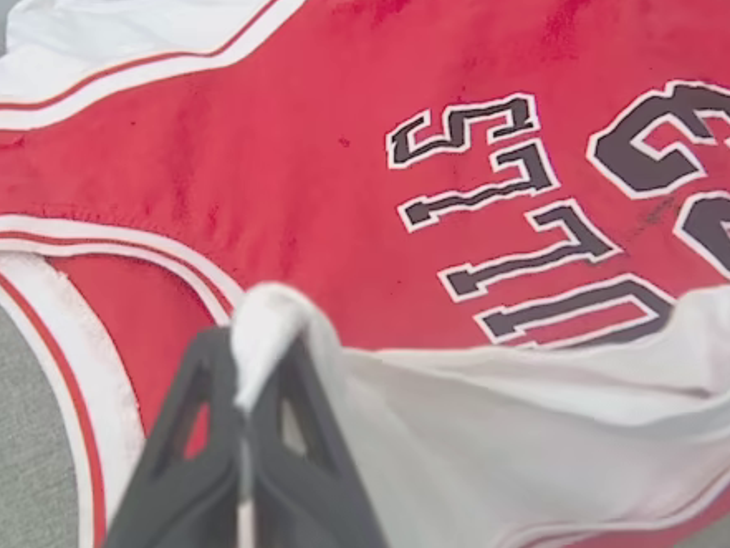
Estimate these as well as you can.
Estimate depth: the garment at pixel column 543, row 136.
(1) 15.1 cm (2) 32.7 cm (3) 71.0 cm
2
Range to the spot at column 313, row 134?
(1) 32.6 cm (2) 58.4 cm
1
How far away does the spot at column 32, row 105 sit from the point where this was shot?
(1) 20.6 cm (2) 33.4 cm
2
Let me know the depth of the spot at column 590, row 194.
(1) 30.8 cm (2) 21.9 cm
1
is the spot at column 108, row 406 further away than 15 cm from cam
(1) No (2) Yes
2
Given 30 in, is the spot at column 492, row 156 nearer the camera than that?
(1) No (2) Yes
2
